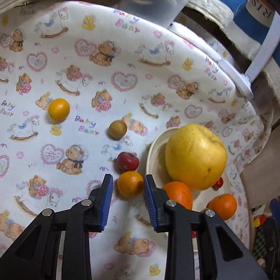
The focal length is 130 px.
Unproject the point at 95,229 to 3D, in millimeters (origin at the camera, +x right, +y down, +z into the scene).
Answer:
(-23, 50, 59)

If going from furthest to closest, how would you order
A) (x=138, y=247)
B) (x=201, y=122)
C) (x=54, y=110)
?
(x=201, y=122) → (x=54, y=110) → (x=138, y=247)

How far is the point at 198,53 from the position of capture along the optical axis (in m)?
0.137

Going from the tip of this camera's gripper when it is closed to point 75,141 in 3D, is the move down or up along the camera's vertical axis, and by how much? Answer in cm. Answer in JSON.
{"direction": "up", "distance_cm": 3.7}

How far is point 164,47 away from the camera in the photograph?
129mm

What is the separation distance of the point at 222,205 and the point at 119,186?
154 millimetres

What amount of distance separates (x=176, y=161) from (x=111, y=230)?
0.102 meters

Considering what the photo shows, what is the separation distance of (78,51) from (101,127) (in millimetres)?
109

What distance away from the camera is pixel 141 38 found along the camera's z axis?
0.119m

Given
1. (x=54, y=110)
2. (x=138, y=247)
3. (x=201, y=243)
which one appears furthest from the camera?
(x=54, y=110)

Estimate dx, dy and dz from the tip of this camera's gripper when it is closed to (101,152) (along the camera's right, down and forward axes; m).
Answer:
(-0.034, -0.023, 0.028)

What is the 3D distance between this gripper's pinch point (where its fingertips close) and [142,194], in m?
0.038

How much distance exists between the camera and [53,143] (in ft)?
0.430

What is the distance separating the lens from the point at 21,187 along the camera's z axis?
0.087 m

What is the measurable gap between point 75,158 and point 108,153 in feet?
0.134

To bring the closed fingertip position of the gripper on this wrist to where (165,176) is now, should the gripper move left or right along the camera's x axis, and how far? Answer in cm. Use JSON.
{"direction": "right", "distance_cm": 4.9}

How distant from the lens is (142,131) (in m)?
0.210

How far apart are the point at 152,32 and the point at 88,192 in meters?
0.192

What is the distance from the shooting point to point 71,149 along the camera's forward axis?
13.9 cm

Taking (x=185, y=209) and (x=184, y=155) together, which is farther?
(x=184, y=155)

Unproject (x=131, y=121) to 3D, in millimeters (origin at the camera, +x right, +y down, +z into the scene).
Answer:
(-13, -29, 207)

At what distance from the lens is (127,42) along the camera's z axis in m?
0.122

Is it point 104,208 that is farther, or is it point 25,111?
point 25,111

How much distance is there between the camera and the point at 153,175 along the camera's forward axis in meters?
0.167

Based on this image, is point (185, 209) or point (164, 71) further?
point (164, 71)

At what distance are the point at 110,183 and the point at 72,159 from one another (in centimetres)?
6.3

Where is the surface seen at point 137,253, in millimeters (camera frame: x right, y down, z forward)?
(1, 124, 106)
